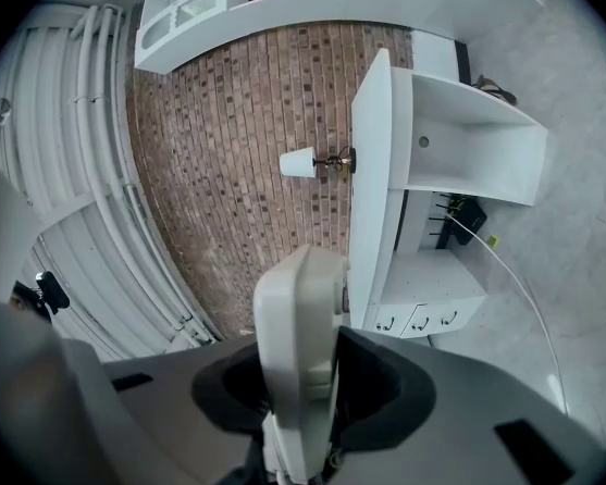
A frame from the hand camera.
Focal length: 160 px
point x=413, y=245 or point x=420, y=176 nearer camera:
point x=420, y=176
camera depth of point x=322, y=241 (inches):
45.6
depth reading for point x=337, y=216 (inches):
41.3
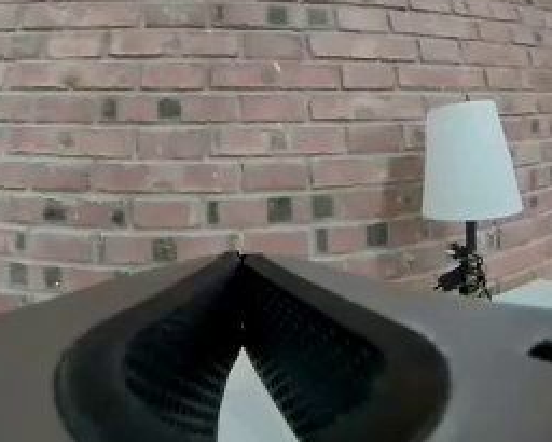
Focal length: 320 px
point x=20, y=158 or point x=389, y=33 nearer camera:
point x=20, y=158
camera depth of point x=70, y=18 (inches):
16.4
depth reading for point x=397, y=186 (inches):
23.6
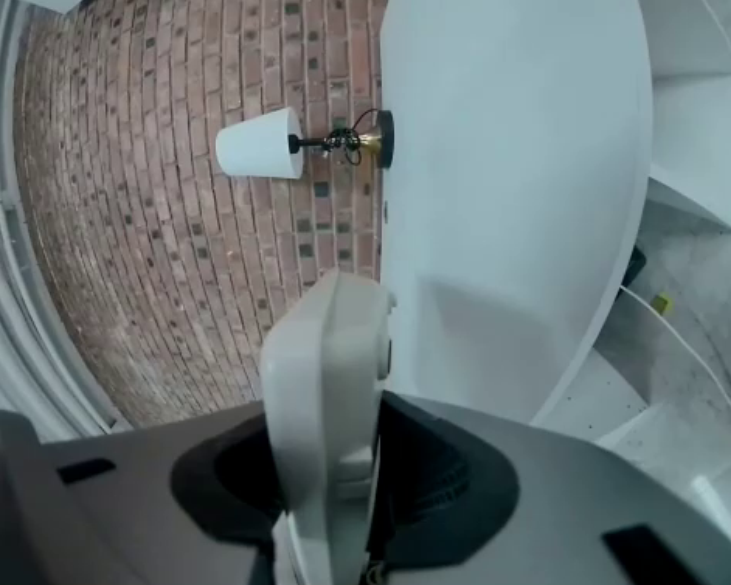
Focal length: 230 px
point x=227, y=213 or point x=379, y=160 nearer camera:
point x=379, y=160
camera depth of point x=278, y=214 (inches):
24.5
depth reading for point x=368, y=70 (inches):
18.3
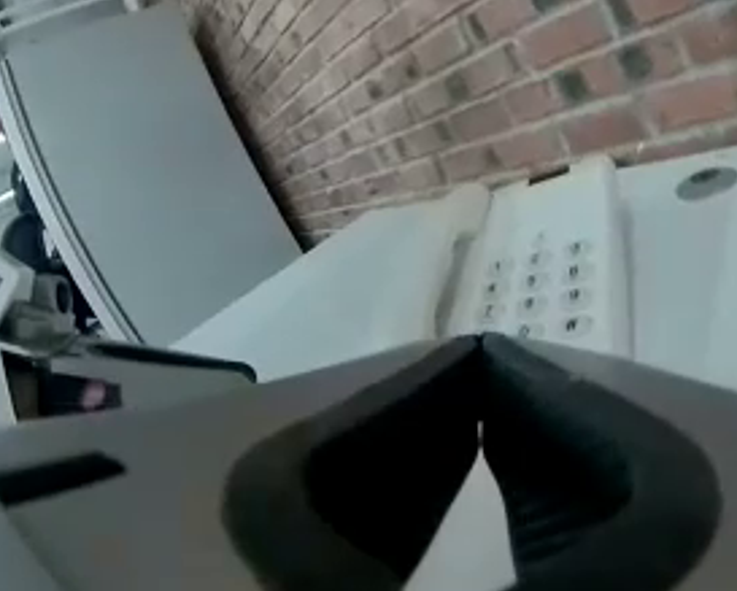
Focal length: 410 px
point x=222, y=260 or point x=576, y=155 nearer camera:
point x=576, y=155
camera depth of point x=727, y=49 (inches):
8.8
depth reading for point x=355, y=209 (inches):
38.3
